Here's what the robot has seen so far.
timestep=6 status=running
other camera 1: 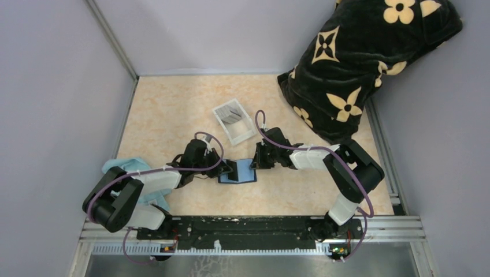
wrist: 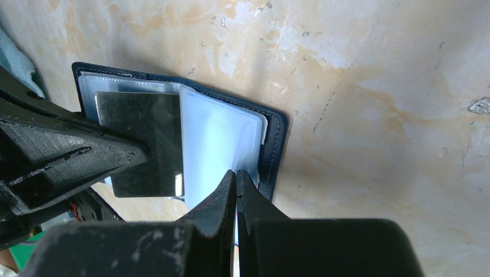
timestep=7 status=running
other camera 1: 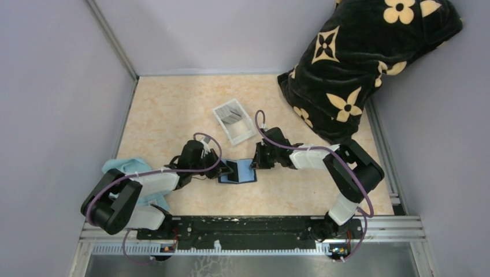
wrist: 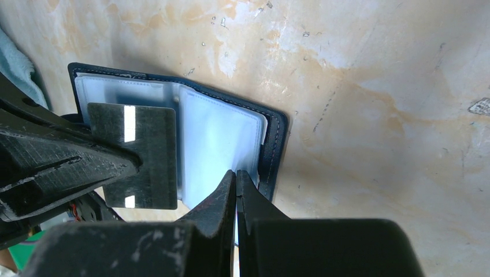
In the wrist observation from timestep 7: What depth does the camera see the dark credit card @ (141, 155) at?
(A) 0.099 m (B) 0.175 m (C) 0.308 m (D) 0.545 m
B
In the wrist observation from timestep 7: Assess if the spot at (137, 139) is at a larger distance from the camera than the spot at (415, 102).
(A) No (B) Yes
B
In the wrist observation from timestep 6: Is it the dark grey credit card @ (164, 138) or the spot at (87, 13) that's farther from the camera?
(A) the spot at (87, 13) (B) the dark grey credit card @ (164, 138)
A
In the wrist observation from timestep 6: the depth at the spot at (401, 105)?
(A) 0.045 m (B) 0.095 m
B
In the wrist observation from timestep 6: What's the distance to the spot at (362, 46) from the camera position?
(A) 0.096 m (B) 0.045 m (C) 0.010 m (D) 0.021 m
A
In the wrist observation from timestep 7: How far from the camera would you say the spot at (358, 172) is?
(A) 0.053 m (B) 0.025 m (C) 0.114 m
C
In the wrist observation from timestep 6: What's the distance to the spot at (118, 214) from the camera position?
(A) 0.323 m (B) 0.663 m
A
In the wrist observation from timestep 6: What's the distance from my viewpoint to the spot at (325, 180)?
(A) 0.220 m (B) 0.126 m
B
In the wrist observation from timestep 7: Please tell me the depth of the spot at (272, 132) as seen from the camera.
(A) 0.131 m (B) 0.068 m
A
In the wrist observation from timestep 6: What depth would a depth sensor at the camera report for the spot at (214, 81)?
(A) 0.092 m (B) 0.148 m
B
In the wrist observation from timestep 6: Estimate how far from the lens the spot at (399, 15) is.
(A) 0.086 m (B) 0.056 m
A
